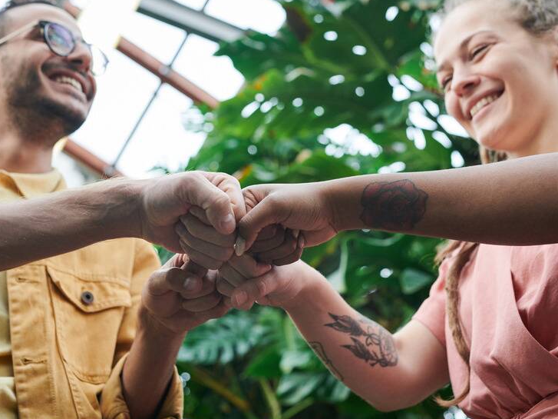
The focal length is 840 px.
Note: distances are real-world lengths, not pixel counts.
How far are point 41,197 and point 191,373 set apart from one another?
253cm

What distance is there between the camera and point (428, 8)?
3030mm

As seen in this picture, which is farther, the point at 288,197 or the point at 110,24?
the point at 110,24

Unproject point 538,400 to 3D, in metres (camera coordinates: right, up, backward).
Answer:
(0.39, -0.29, -1.26)

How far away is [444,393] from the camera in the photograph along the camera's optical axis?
270cm

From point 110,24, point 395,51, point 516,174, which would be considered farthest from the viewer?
point 110,24

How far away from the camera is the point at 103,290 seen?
5.52ft

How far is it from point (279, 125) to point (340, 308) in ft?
5.44

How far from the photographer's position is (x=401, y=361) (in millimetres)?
1575

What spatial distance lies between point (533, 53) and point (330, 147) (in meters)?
2.38

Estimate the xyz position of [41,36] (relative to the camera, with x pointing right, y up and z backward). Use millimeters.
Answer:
(-560, 408, -1972)

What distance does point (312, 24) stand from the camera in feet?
10.3

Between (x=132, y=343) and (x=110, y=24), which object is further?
(x=110, y=24)

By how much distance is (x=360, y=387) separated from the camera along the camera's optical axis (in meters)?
1.56

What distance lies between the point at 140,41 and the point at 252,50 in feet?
13.3

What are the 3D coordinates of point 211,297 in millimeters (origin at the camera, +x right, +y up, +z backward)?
(-121, -157, -1498)

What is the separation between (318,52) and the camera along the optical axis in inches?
126

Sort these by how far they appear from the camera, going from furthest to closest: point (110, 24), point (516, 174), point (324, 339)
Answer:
point (110, 24) → point (324, 339) → point (516, 174)

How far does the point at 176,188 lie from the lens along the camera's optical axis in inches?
49.6

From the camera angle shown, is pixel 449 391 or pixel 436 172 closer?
pixel 436 172

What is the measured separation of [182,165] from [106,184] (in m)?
3.22

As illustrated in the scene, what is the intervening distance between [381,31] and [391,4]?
119mm

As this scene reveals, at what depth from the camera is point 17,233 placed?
1.25 metres
